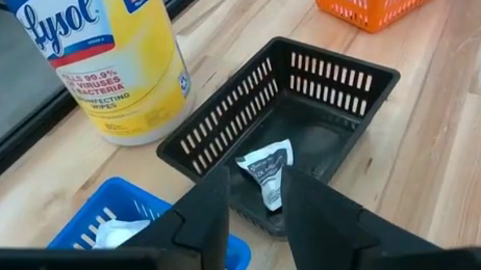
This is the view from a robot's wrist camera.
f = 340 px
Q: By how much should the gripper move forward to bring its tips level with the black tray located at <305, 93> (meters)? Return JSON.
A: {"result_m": 0.214}
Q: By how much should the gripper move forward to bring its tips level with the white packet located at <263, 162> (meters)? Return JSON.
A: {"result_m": 0.154}
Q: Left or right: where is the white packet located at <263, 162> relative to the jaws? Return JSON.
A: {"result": "right"}
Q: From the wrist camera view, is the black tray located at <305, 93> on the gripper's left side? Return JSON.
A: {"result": false}
